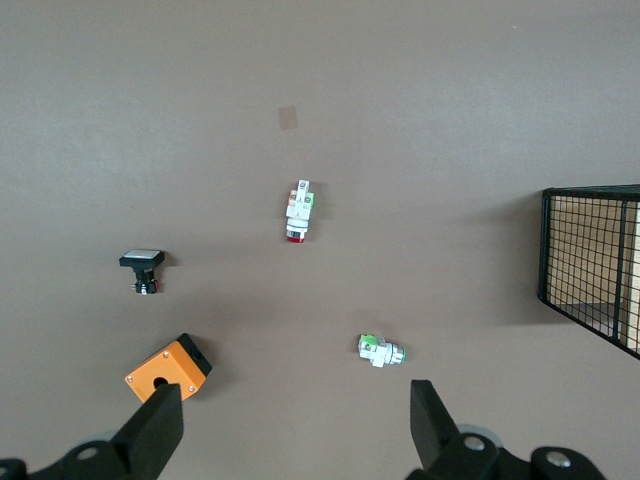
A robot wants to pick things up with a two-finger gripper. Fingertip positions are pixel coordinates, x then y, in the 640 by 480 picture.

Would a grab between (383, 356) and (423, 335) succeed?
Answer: No

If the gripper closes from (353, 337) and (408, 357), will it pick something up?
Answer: Yes

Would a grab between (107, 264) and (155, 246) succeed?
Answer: No

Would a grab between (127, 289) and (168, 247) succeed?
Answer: Yes

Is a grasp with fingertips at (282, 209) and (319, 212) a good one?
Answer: Yes

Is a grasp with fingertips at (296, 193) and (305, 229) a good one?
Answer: No

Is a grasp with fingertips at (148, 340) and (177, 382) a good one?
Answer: Yes

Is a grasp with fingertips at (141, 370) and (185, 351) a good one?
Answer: No

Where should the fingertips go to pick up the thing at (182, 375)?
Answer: [[148, 340], [180, 382]]

